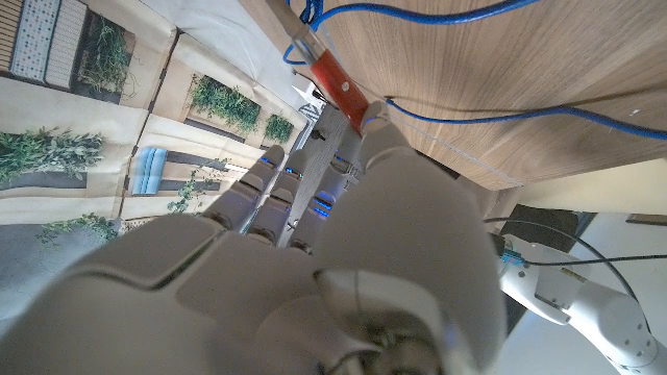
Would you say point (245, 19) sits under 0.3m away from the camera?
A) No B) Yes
A
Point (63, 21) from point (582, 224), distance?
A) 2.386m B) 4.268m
A
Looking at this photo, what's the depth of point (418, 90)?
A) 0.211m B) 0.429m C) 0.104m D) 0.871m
B
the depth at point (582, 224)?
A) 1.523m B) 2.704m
A
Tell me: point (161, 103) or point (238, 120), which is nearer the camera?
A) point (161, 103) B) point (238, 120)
A
